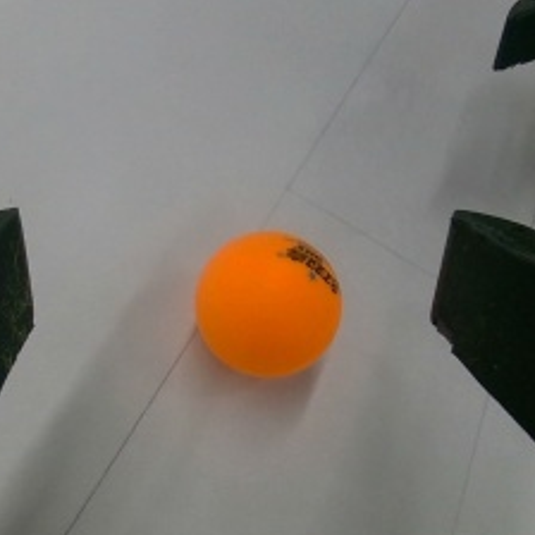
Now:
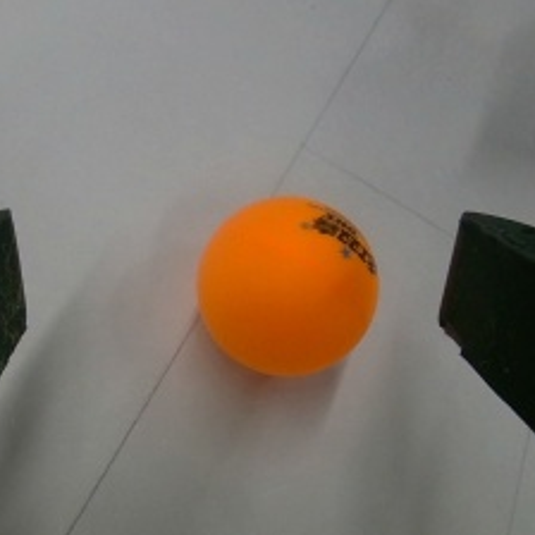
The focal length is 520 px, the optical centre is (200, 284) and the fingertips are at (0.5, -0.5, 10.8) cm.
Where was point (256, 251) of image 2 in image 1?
[243, 274]
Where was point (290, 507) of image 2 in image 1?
[273, 491]
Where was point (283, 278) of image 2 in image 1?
[263, 295]
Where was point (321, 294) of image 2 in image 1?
[296, 310]
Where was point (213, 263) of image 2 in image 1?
[209, 284]
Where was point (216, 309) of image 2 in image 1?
[211, 322]
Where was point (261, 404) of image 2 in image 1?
[249, 403]
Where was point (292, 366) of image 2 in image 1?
[274, 370]
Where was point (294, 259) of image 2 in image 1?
[276, 281]
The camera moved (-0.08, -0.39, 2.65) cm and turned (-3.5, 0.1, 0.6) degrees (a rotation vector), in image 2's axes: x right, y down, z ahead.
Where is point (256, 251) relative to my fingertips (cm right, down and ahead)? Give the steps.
In image 1: (243, 274)
Lens distortion: small
Corrected for the turn = (243, 274) rotated by (3.5, -0.1, -0.6) degrees = (242, 242)
Shift in x = 242 - 256 = -14 px
Pixels from centre = 242 - 200 = 42 px
Depth = (focal length * move right - pixels from centre * move ahead) / shift = (520 * (-0.08) - 42 * 2.65) / (-14) = (-41.6 - 111.3) / (-14) = -152.9 / (-14) = 10.9 cm
Right of the camera = (x - centre x) * depth / focal length = (256 - 200) * 10.9 / 520 = 1.2 cm
Down from the camera = (y - centre y) * depth / focal length = (251 - 284) * 10.9 / 520 = -0.7 cm
Offset = (right, down, depth) - fingertips = (1.2, -0.7, 10.9) - (0.5, -0.5, 10.8) = (0.7, -0.2, 0.1) cm
Between the fingers? yes
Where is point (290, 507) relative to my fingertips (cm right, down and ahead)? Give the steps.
In image 1: (273, 491)
Lens distortion: small
Corrected for the turn = (273, 491) rotated by (3.5, -0.1, -0.6) degrees = (272, 454)
Shift in y = 454 - 507 = -53 px
Pixels from centre = 454 - 284 = 170 px
Depth = (focal length * move down - pixels from centre * move ahead) / shift = (520 * (-0.39) - 170 * 2.65) / (-53) = (-202.8 - 450.5) / (-53) = -653.3 / (-53) = 12.3 cm
Right of the camera = (x - centre x) * depth / focal length = (290 - 200) * 12.3 / 520 = 2.1 cm
Down from the camera = (y - centre y) * depth / focal length = (507 - 284) * 12.3 / 520 = 5.3 cm
Offset = (right, down, depth) - fingertips = (2.1, 5.3, 12.3) - (0.5, -0.5, 10.8) = (1.6, 5.8, 1.5) cm
Between the fingers? no
